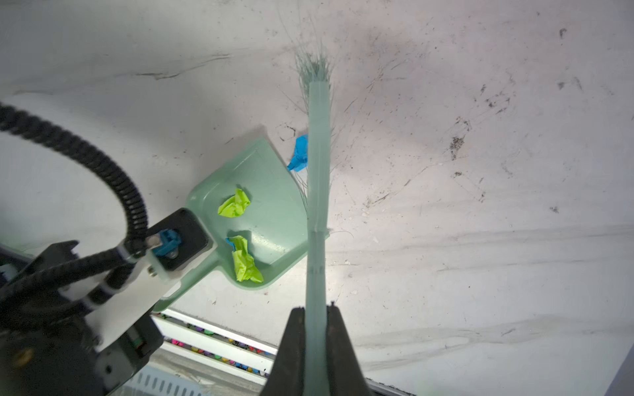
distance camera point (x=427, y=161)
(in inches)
11.2

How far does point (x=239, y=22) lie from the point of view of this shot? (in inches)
10.4

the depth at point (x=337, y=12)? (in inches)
10.4

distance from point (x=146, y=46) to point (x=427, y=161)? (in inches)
14.5

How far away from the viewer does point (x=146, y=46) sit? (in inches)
10.5

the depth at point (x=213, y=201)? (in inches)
11.4

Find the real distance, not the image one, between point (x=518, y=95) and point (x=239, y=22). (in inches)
13.8

